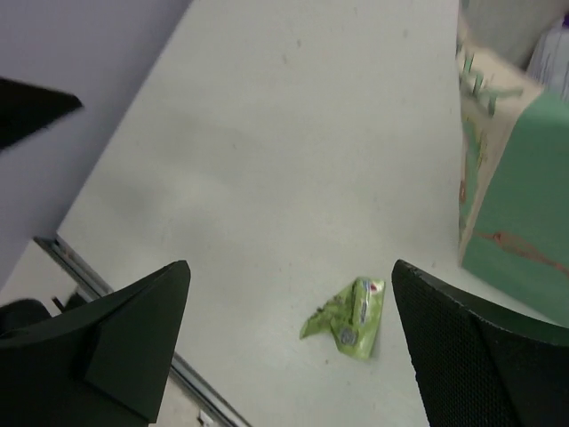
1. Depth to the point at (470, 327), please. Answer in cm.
Approx. 8.4 centimeters.
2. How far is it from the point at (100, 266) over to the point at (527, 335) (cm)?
Approx. 65.8 centimeters.
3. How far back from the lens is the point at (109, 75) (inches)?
Approx. 27.1 inches.
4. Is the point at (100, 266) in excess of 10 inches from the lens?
Yes.
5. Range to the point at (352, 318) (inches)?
Approx. 15.0 inches.
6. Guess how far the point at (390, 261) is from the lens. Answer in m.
Approx. 0.398 meters.
